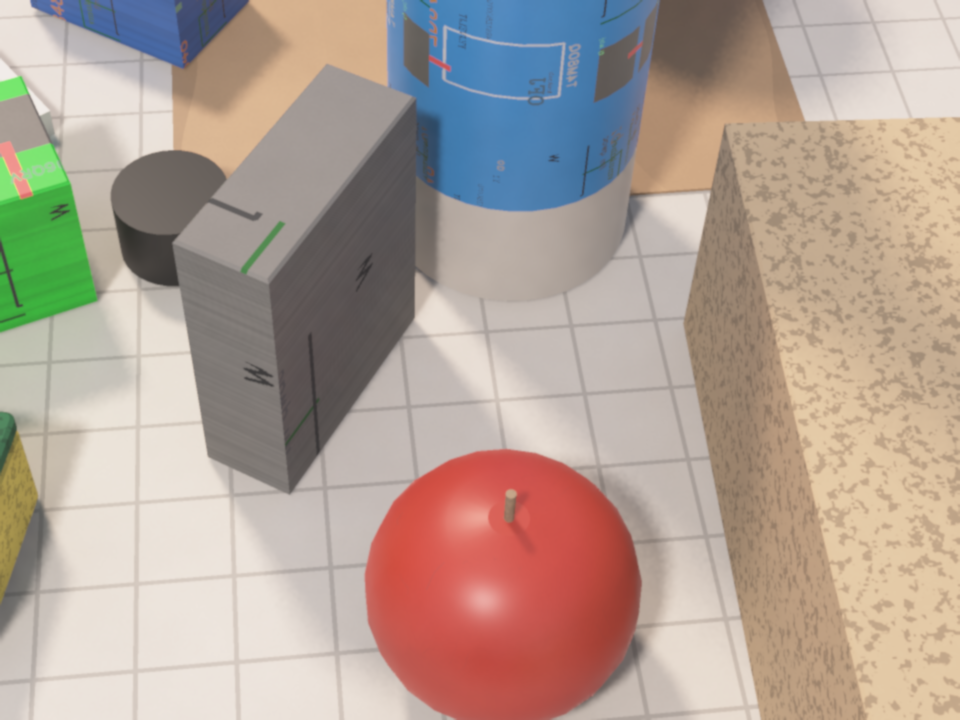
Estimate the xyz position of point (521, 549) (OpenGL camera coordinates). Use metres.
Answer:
(0.010, -0.044, -0.383)

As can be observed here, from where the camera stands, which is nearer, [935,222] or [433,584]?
[433,584]

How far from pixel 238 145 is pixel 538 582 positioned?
0.742ft

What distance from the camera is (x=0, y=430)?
428 millimetres

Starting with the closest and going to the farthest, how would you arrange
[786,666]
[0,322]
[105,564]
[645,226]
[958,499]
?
[958,499] → [786,666] → [105,564] → [0,322] → [645,226]

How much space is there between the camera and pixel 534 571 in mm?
381

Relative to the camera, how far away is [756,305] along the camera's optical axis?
414 mm

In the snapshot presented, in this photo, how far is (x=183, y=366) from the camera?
0.491m

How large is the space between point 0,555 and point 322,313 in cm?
10.5

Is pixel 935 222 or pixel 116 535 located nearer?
pixel 935 222

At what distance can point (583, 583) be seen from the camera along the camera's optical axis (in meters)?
0.385

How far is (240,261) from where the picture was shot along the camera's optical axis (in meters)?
0.396

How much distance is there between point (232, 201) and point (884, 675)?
0.189 meters

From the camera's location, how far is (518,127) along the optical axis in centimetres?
45.2

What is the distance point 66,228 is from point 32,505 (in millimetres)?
81

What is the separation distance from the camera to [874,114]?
0.569m

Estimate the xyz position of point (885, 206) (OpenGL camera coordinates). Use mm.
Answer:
(103, 39, -423)

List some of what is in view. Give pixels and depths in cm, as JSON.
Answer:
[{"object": "cylinder", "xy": [160, 208], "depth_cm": 49.7}]
